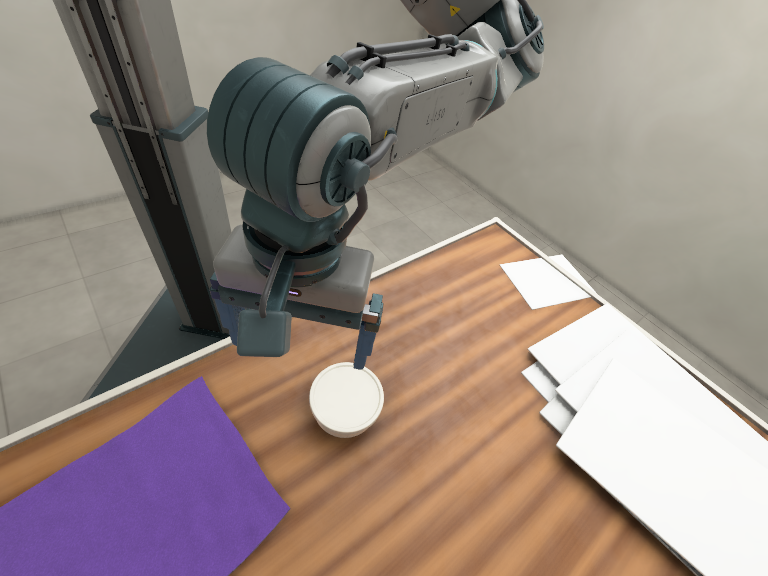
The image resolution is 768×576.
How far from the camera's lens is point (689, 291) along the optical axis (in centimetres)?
170.6

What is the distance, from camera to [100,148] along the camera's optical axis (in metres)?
1.682

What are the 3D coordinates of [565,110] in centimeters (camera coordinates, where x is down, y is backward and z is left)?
(-88.2, -183.2, -90.2)

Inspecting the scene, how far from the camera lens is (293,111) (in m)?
0.169

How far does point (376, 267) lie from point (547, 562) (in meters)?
1.436

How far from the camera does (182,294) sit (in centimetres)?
101.0

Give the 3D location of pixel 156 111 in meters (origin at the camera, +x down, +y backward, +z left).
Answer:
(-0.304, -0.635, 0.392)

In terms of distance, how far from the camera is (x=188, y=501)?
17.52 inches

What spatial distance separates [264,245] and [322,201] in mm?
64

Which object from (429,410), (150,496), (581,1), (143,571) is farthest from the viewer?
(581,1)

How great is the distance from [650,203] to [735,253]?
37.6cm

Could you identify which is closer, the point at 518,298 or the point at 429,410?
the point at 429,410

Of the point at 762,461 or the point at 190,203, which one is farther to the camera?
the point at 190,203

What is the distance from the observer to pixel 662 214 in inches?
65.92

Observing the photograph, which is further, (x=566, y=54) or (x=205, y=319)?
(x=566, y=54)

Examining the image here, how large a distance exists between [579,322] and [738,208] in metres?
1.320

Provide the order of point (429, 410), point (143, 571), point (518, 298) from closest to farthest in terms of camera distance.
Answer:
point (143, 571) → point (429, 410) → point (518, 298)

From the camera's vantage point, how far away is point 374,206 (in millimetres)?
2131

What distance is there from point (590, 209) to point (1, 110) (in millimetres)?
2600

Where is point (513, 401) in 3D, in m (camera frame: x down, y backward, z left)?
(0.186, -0.605, -0.213)

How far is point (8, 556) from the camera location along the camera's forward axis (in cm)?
39.0

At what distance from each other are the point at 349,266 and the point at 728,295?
6.605 ft

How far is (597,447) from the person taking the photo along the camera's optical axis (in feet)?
1.800
